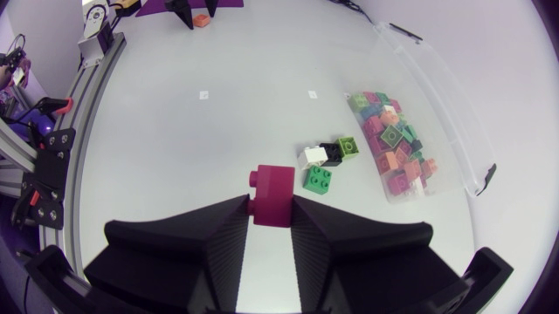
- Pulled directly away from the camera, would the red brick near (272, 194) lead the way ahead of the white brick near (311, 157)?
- no
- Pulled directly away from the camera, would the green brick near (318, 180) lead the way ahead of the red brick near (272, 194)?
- yes
